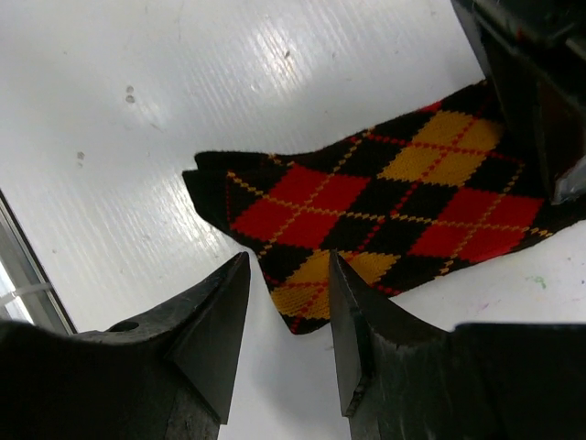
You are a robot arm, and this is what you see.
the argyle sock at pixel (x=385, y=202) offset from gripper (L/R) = right: 4.3 centimetres
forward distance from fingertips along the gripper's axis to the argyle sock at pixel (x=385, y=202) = 2.7 centimetres
